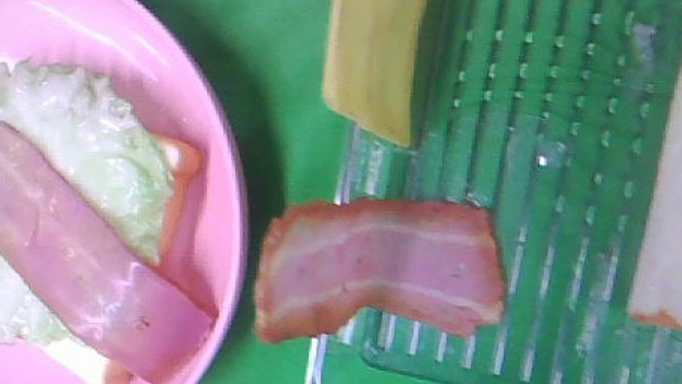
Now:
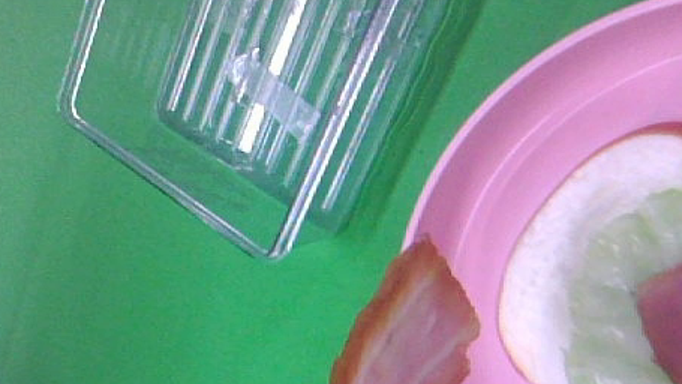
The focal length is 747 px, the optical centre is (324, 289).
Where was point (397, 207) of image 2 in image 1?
out of view
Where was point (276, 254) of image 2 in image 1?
out of view
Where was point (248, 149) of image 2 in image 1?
out of view
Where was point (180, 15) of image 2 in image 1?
out of view
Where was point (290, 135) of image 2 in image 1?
out of view
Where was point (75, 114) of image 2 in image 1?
out of view
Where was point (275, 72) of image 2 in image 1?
out of view
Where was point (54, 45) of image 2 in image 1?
out of view
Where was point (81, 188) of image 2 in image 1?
out of view
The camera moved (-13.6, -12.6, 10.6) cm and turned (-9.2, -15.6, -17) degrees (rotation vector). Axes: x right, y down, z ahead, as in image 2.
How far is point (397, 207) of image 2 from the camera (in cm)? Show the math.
Same point in image 1: out of view, so can't triangulate
Depth ≈ 29.8 cm
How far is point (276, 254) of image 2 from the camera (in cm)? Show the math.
Same point in image 1: out of view, so can't triangulate
Depth ≈ 27.0 cm
